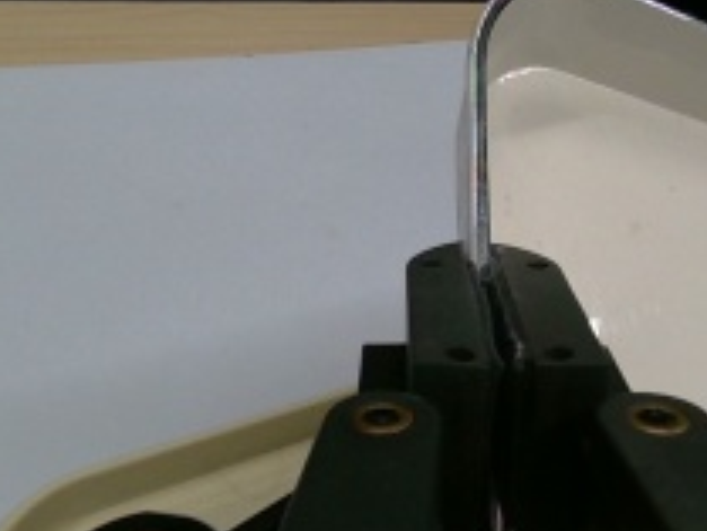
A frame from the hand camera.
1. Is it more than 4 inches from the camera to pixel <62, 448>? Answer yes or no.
yes
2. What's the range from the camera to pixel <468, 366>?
3.2 inches
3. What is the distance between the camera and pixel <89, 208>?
11.6 inches
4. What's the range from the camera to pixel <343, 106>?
15.4 inches
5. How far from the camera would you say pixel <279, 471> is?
8.8 inches
